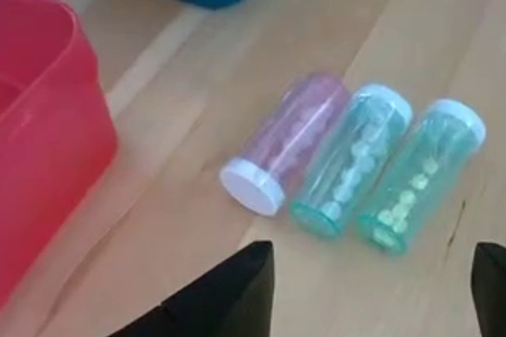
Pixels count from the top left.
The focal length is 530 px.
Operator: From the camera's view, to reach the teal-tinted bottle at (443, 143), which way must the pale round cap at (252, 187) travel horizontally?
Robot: Right
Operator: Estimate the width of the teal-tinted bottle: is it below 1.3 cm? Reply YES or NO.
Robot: NO
